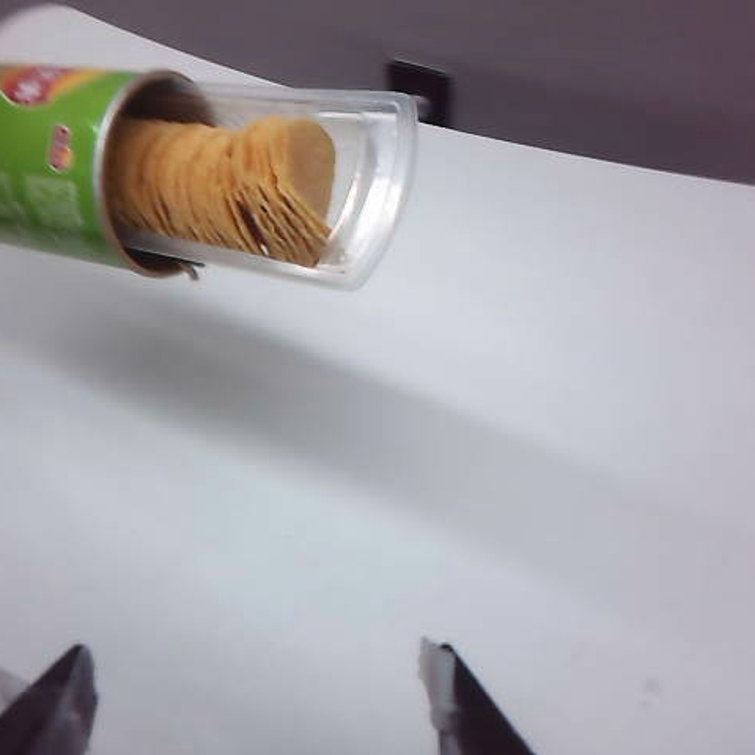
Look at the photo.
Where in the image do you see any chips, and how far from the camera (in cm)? (225, 181), 20.8 centimeters
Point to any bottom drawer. Not in view.
